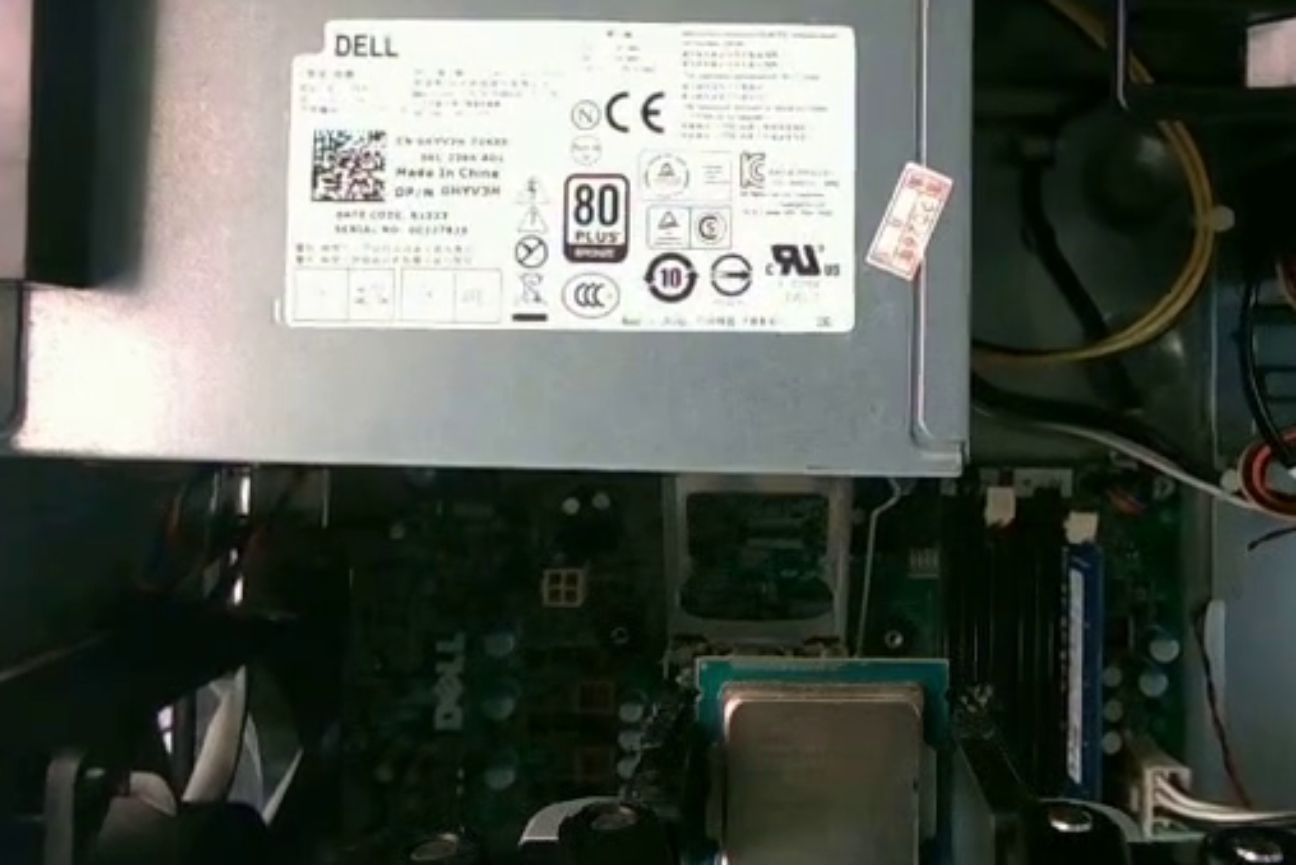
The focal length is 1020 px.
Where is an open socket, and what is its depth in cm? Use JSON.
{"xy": [758, 549], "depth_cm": 27.8}
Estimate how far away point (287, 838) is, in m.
0.219
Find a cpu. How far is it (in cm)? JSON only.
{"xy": [820, 789], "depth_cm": 14.7}
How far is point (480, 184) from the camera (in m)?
0.138
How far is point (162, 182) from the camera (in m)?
0.137
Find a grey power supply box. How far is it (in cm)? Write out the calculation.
Position in the image: (562, 182)
Endpoints: (98, 164), (968, 182)
Size in the image = sqrt((968 - 98)**2 + (182 - 164)**2) = 870 px
Real size ~ 11.9 cm
Distance from the camera = focal length * real size / size in the image = 1020 * 11.9 / 870 = 14.0 cm
